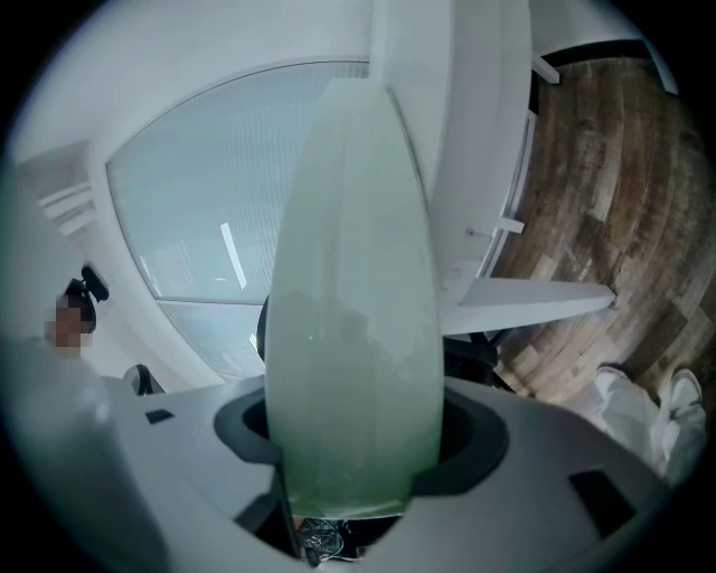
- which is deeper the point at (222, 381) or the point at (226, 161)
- The point at (222, 381)
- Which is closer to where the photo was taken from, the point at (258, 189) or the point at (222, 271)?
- The point at (258, 189)
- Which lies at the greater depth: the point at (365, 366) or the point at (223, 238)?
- The point at (223, 238)
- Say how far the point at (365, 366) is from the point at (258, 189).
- 80.0cm
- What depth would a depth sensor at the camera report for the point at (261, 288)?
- 87.5cm
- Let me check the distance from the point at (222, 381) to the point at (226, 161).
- 257.4cm
